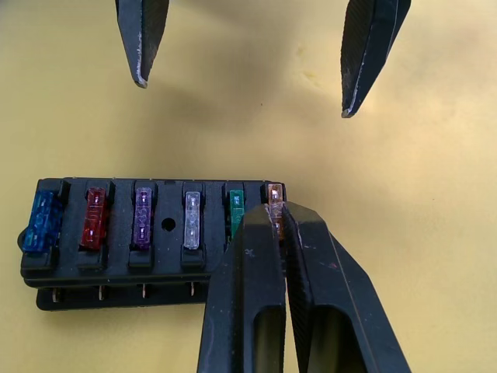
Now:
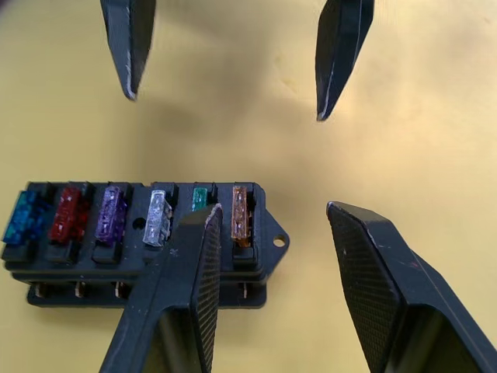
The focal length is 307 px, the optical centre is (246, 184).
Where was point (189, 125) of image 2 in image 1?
[201, 115]
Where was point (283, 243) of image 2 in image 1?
hidden
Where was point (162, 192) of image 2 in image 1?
moved
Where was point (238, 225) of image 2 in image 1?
moved
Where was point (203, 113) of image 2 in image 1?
[217, 104]
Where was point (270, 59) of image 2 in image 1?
[292, 50]
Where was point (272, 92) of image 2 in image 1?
[293, 85]
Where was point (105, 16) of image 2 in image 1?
out of view
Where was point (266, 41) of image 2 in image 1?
[288, 31]
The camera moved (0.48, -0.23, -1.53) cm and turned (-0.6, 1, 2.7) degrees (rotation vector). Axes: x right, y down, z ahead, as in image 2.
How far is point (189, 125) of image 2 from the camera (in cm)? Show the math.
In image 1: (201, 115)
Lens distortion: small
Corrected for the turn = (201, 115) rotated by (0.6, -1, -2.7) degrees = (192, 114)
Disparity in y = 114 − 125 = -11 px
Pixels from centre = 114 − 184 = -70 px
Depth = (focal length × move down − pixels from centre × move ahead) ÷ disparity = (307 × (-0.23) − (-70) × (-1.53)) ÷ (-11) = (-70.61 − 107.1) ÷ (-11) = -177.71 ÷ (-11) = 16.2 cm
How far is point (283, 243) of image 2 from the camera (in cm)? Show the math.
In image 1: hidden, so can't triangulate
Estimated depth ≈ 13.0 cm
